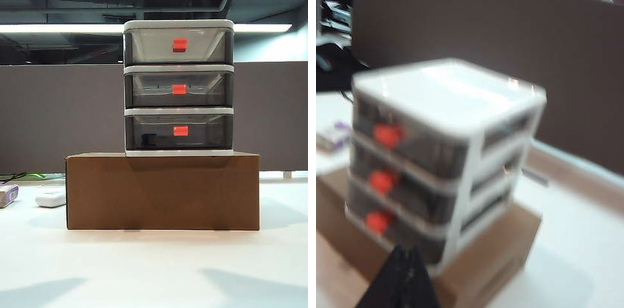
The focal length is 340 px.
how far till the fingertips are even with the drawer at (x=443, y=159)
Measure in inches.
5.8

Find the left/right offset of the drawer at (x=443, y=159) relative to the tips of the gripper. Measure in inches. Positive means right.
+0.4

